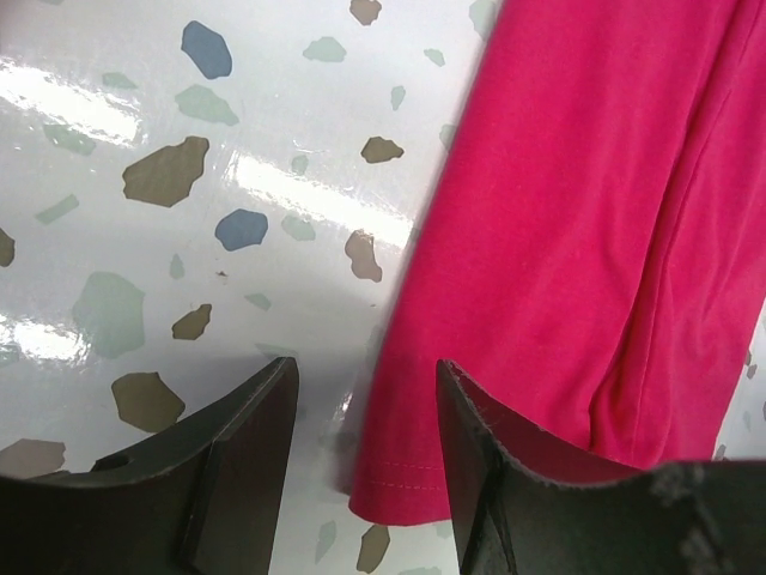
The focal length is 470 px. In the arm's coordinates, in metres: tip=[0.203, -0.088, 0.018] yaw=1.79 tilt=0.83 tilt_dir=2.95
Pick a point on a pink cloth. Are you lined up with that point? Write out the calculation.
Pink cloth: at (589, 268)
Spot straight below the gripper: (350, 358)
Gap right in the picture ≈ 0.105 m
Gap up in the picture ≈ 0.029 m
Picture right, in the arm's axes = (cos(yaw), sin(yaw)) = (cos(1.79), sin(1.79)) = (-0.217, 0.976)
Picture up, in the arm's axes = (-sin(yaw), cos(yaw)) = (-0.976, -0.217)
Move = gap right × picture right + gap up × picture up = 0.105 × (-0.217, 0.976) + 0.029 × (-0.976, -0.217) = (-0.051, 0.096) m
Goal = tip + move = (0.203, -0.088) + (-0.051, 0.096) = (0.152, 0.008) m
Length of the move = √((-0.051)² + 0.096²) = 0.109 m
Lined up (within 0.02 m)? 0.109 ≥ 0.02, so no
